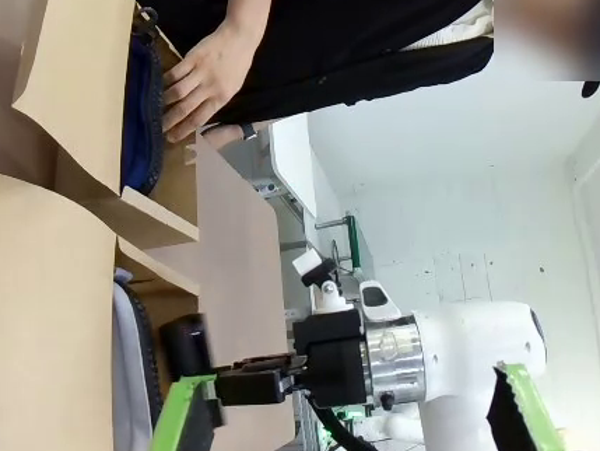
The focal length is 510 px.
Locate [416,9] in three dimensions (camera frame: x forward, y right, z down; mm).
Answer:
(761, 184, -354)

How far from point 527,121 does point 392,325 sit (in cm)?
290.7

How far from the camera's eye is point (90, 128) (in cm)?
40.5

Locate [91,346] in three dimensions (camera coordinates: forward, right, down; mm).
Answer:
(376, -168, 95)

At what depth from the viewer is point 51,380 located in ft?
1.05

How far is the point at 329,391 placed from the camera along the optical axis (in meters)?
0.45

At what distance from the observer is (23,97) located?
0.949 ft

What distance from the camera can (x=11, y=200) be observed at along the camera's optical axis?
319 mm

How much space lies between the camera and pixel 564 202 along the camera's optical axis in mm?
3275

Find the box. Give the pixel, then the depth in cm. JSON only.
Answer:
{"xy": [6, 374], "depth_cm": 28.2}

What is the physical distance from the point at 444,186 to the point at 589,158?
1.06 meters

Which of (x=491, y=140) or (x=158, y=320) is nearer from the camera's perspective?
(x=158, y=320)

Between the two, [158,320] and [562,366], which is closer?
[158,320]

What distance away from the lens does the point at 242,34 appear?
0.64m

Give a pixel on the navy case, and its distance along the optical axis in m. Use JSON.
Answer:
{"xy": [140, 107], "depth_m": 0.557}

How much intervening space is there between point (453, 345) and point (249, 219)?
2.399 ft

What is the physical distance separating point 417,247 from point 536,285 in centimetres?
85.4

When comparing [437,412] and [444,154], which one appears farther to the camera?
[444,154]

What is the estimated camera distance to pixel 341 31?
79.4 cm
